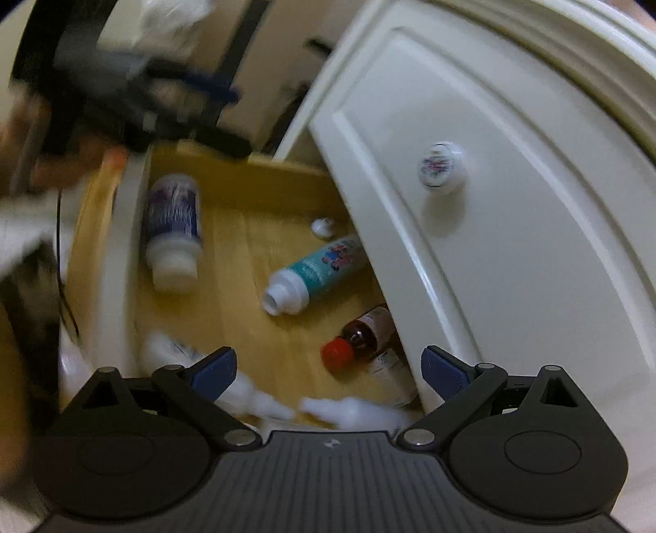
Where in the image do you see a teal bottle, and how far from the camera (in centimeters)? (x=316, y=271), 32 centimetres
Do you see a small white cap anywhere? Write 1 for yes and 0 for no. 1
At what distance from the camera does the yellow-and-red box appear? yellow-and-red box not visible
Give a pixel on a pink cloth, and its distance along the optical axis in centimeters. not in the image
Where in the image do you see the red cap, and how far from the camera (in centimeters)? (x=337, y=355), 29 centimetres
Camera distance of the blue-labelled white bottle at (x=174, y=230)? about 24 centimetres
